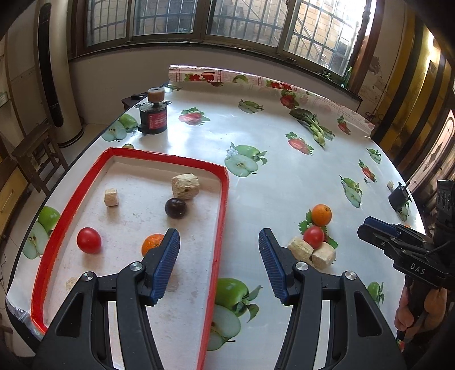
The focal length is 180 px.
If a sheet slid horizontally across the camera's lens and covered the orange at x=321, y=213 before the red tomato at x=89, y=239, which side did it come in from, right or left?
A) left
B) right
B) right

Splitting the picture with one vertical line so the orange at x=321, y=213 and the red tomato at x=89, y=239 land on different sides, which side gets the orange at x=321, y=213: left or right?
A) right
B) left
A) right

